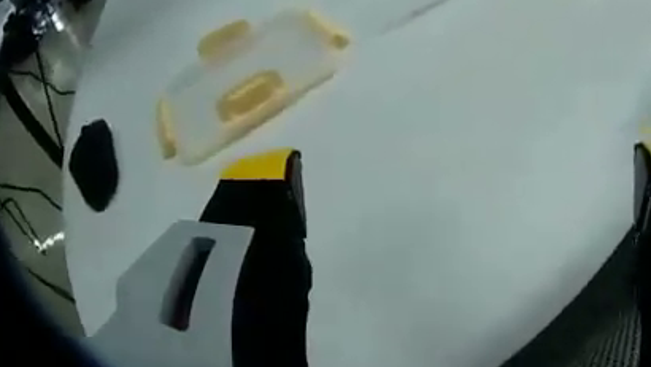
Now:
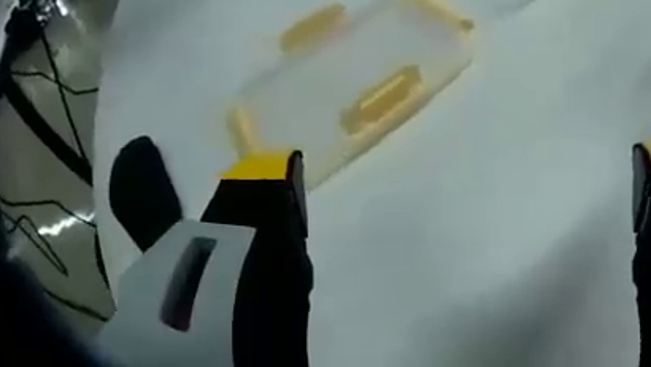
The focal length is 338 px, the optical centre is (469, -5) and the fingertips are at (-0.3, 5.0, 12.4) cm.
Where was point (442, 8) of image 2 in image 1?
[321, 25]
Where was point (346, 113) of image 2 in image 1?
[219, 104]
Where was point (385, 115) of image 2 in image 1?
[253, 109]
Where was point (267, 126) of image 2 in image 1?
[184, 115]
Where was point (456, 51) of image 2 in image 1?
[322, 63]
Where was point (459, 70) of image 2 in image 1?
[322, 79]
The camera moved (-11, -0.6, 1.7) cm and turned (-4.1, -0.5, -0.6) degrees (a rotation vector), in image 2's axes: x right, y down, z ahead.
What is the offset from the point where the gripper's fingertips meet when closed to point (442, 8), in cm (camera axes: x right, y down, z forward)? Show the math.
Match in image 1: (321, 25)
Lens distortion: too large to triangulate
Depth by eye ≈ 28.4 cm
Right of the camera = (x − centre x) × depth ÷ focal length = (442 − 469) × 28.4 ÷ 338 = -2.3 cm
Down from the camera = (y − centre y) × depth ÷ focal length = (8 − (-5)) × 28.4 ÷ 338 = 1.1 cm
From the fingertips = (right, down, depth) − fingertips = (-2.3, 1.1, 28.4) − (-0.3, 5.0, 12.4) = (-2.0, -3.9, 16.0) cm
If I closed now, would that point be between the fingertips? no
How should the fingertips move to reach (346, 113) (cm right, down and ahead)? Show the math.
Match in image 1: (219, 104)
Lens distortion: too large to triangulate
Depth by eye ≈ 17.8 cm
Right of the camera ≈ -7.1 cm
Down from the camera ≈ 6.8 cm
From the fingertips = (right, down, depth) − fingertips = (-7.1, 6.8, 17.8) − (-0.3, 5.0, 12.4) = (-6.8, 1.8, 5.4) cm
If I closed now, would that point be between the fingertips? no
